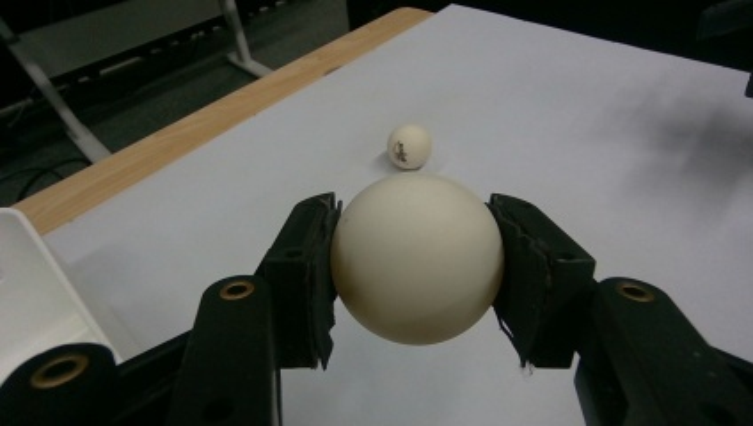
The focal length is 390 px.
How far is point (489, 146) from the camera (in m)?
0.377
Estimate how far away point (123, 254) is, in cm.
29.8
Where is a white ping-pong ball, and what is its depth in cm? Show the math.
Location: (409, 141)
Edges: (388, 147), (430, 147)
Apparent span = 430 − 388 = 42 px
True span ≈ 3.7 cm
Depth = focal length × true span / apparent span = 390 × 3.7 / 42 = 34.4 cm
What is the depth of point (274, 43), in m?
2.033
